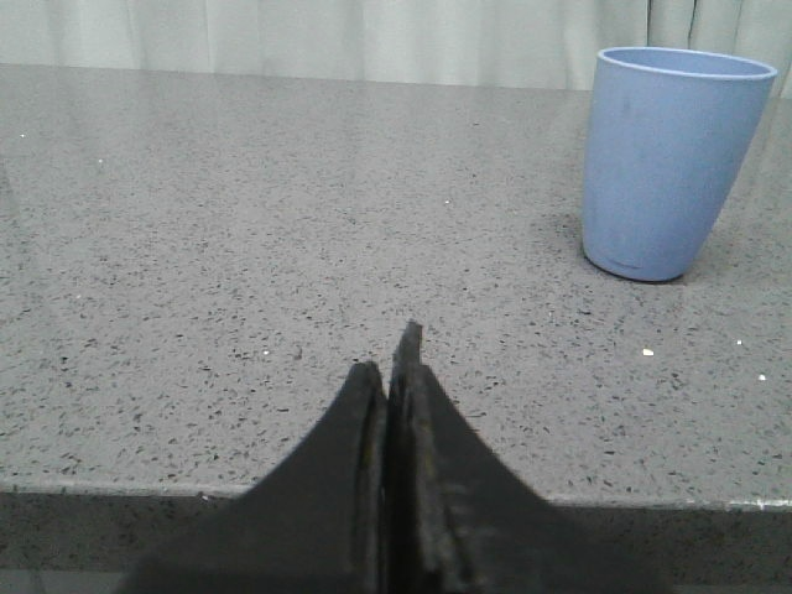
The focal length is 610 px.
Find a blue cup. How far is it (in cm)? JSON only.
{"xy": [668, 161], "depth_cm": 27.6}
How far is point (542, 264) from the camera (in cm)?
32.9
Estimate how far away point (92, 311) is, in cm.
26.9
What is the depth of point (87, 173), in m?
0.42
